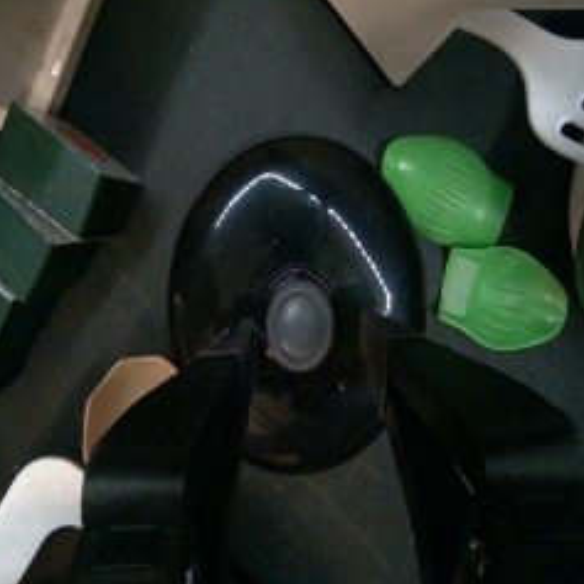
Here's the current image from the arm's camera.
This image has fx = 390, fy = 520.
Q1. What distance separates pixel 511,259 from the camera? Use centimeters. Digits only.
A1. 16.8

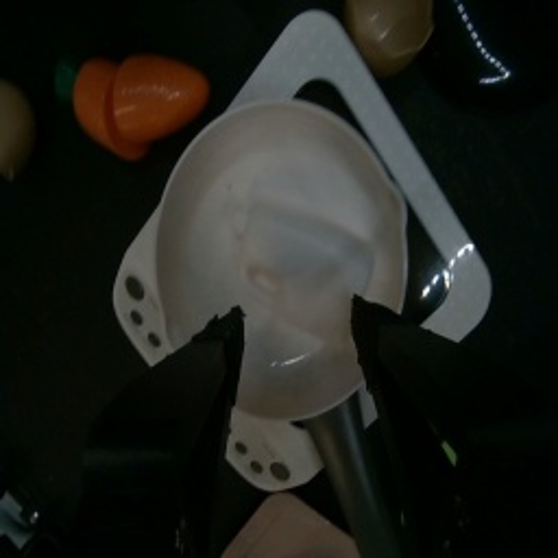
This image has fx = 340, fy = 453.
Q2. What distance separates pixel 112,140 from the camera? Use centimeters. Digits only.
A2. 19.0

